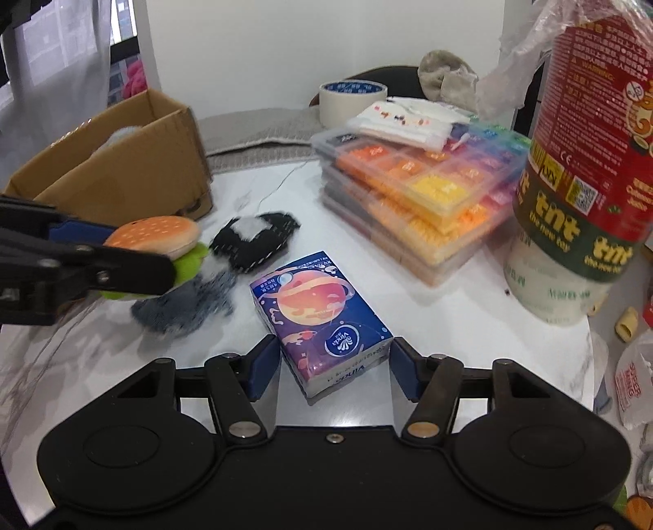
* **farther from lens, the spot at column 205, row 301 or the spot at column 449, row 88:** spot at column 449, row 88
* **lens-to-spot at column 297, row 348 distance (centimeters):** 12.8
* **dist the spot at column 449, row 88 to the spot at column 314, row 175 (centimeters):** 48.6
